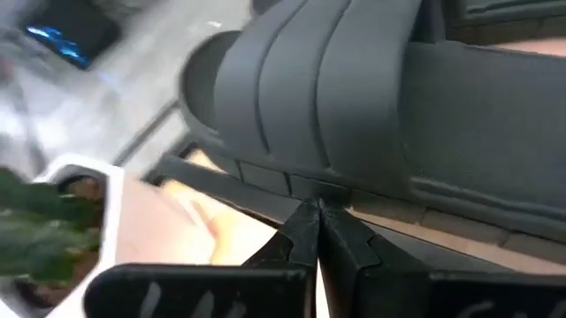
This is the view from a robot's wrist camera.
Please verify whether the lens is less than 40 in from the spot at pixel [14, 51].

no

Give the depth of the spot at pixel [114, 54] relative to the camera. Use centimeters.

226.8 cm

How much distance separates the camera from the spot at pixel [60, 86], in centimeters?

236.0 cm

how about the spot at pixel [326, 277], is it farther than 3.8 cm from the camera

yes

